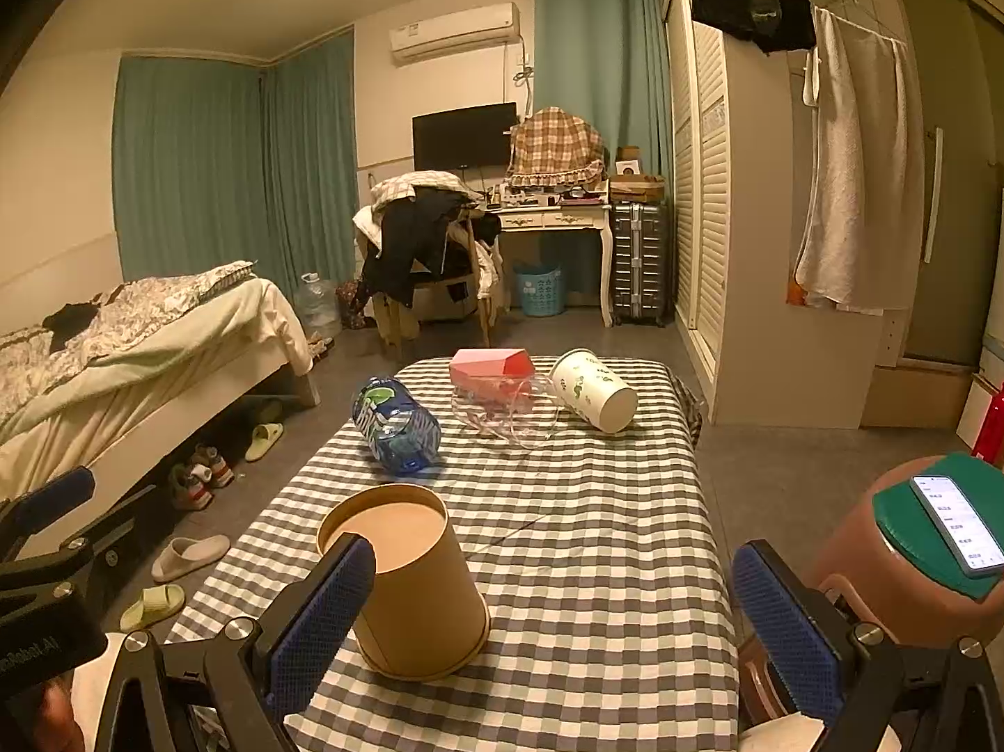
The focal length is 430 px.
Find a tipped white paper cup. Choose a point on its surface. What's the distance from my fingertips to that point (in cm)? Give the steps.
Where the fingertips would meet: pixel (560, 533), depth ≈ 12.9 cm
Tipped white paper cup: pixel (595, 398), depth ≈ 42.4 cm
Ahead = object depth - fingertip depth = 42.4 - 12.9 = 29.5 cm
Right of the fingertips ≈ 3.7 cm
Down from the fingertips ≈ -5.3 cm
Total distance = sqrt(ahead^2 + right^2 + down^2) = sqrt(29.5^2 + 3.7^2 + (-5.3)^2) = 30.2 cm
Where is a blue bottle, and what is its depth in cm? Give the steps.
Position in the image: (395, 425)
Edge pixels: (370, 452), (420, 403)
Apparent size = sqrt((420 - 370)^2 + (452 - 403)^2) = 70 px
Actual size ≈ 6.4 cm
Distance = focal length * actual size / apparent size = 430 * 6.4 / 70 = 39.3 cm
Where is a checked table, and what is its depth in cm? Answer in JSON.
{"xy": [592, 616], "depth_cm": 24.6}
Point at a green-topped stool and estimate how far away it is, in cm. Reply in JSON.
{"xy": [898, 568], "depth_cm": 30.4}
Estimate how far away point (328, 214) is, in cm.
284.9
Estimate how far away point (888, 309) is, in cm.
110.0
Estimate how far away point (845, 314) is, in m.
1.157
